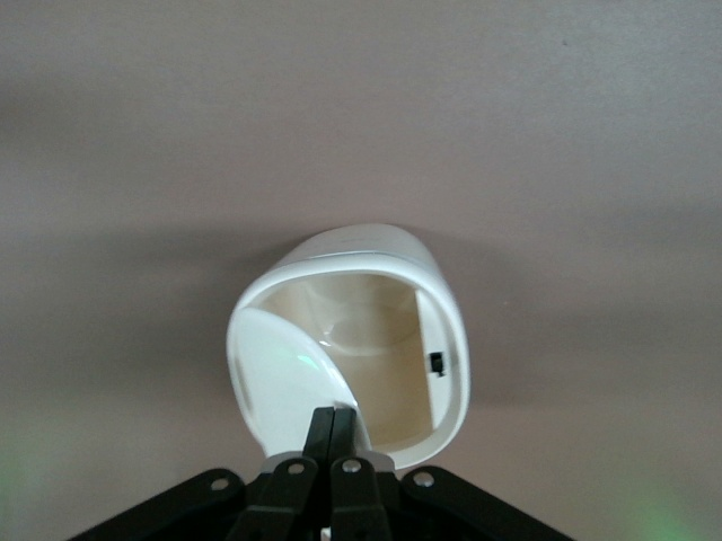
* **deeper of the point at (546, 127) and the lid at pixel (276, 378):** The point at (546, 127).
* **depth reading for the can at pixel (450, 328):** 9 inches.
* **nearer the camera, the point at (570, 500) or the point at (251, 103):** The point at (251, 103).
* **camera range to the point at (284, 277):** 9 inches.
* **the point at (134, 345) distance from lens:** 15 inches.
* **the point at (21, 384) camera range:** 16 inches.
